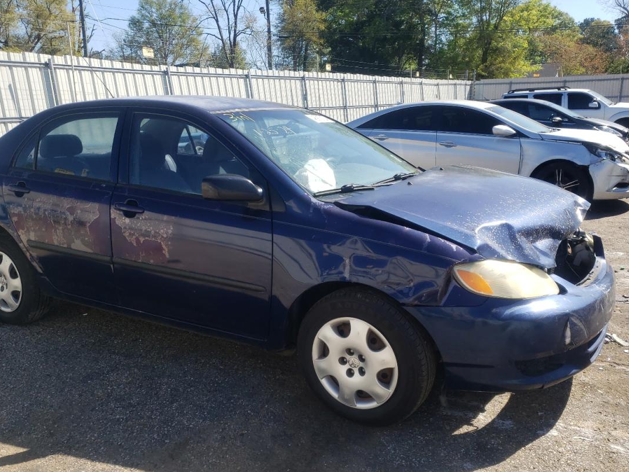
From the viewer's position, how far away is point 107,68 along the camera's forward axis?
40.5 ft

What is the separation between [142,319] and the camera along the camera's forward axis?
3.62 meters

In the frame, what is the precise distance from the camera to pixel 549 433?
289 centimetres

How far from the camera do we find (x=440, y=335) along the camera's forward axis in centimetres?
268

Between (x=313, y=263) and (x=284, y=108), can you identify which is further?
(x=284, y=108)

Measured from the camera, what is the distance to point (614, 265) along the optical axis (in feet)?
18.4

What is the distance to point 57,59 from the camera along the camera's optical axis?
11.4m

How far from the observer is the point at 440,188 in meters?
3.46

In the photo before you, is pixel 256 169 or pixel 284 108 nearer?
pixel 256 169

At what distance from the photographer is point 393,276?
271 cm

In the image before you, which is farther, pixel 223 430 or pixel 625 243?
pixel 625 243

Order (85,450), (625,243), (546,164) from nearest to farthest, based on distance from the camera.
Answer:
(85,450) < (625,243) < (546,164)

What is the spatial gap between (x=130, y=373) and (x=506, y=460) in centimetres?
224

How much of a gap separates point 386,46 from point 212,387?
5118cm

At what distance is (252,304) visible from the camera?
3152mm

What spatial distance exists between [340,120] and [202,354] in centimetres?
1598

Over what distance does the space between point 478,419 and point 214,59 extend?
48.6m

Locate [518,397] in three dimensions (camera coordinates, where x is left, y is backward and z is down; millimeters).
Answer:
(-1133, -3235, 899)

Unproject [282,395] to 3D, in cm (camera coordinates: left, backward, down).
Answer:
(19, -329, 92)

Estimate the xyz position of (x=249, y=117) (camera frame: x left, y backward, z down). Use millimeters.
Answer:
(408, -3588, -736)

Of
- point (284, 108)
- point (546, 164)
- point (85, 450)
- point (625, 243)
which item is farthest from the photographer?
point (546, 164)

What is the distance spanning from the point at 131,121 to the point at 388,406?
2344 millimetres

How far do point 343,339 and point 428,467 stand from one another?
0.70 meters
